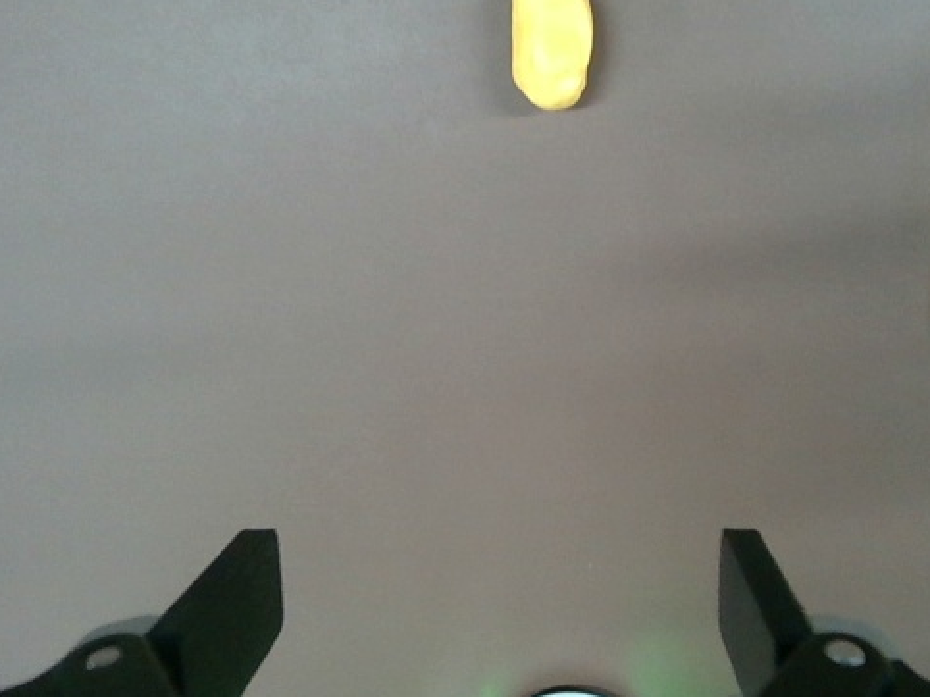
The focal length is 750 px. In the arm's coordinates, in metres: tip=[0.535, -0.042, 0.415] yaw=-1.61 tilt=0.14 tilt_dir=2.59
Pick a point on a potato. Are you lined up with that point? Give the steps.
Potato: pixel (551, 31)
Where the gripper would land: (572, 266)
Gap right in the image ≈ -0.007 m
Gap up in the image ≈ 0.159 m
Image right, in the arm's axes = (cos(yaw), sin(yaw)) = (cos(-1.61), sin(-1.61)) = (-0.039, -0.999)
Image up, in the arm's axes = (-sin(yaw), cos(yaw)) = (0.999, -0.039)
Move = gap right · image right + gap up · image up = -0.007 · (-0.039, -0.999) + 0.159 · (0.999, -0.039) = (0.159, 0.001) m
Goal = tip + move = (0.535, -0.042) + (0.159, 0.001) = (0.694, -0.041) m
Distance to move = √(0.159² + 0.001²) = 0.159 m
Lined up (within 0.02 m)? 0.159 ≥ 0.02, so no
